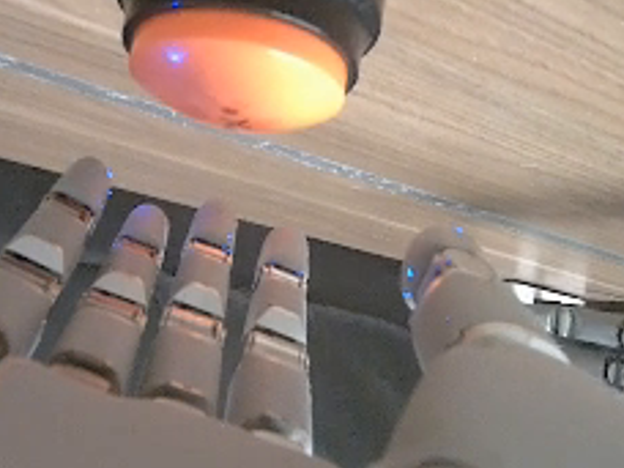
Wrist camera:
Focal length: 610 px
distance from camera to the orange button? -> approx. 17.4 centimeters
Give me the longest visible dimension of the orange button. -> approx. 6.3 centimeters
